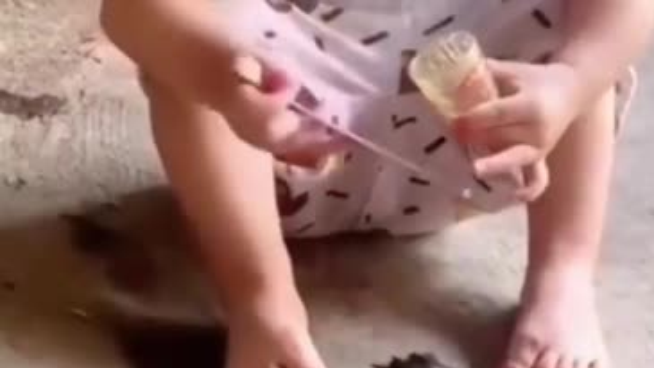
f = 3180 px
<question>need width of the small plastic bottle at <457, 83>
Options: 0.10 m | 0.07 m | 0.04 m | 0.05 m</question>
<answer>0.04 m</answer>
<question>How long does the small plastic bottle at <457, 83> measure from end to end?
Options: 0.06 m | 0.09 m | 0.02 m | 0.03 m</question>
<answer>0.09 m</answer>
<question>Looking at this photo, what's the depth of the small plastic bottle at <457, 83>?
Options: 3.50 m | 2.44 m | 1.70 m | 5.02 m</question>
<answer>1.70 m</answer>
